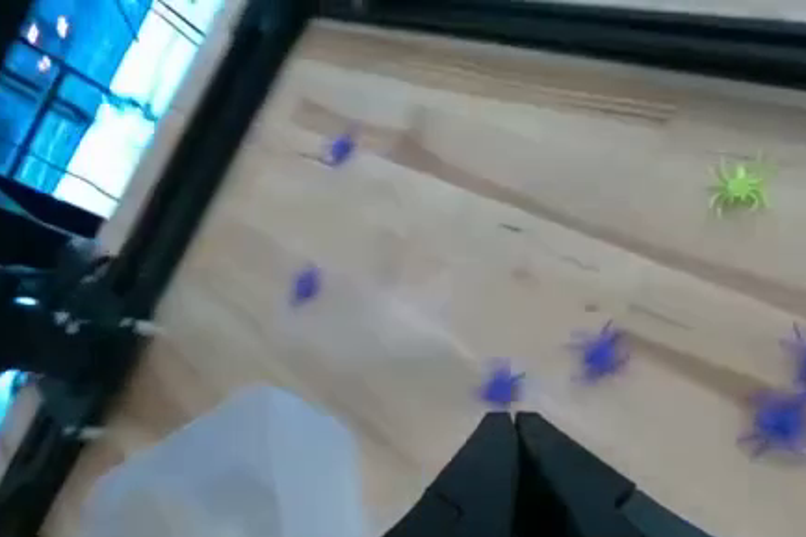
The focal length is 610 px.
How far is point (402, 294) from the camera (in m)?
0.38
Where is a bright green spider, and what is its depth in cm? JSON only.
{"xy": [738, 192], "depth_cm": 27.7}
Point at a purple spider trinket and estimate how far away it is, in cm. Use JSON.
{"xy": [305, 290], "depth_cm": 42.9}
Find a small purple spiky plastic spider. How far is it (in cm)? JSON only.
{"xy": [782, 411], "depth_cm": 24.2}
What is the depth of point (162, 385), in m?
0.50
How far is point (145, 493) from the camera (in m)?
0.40
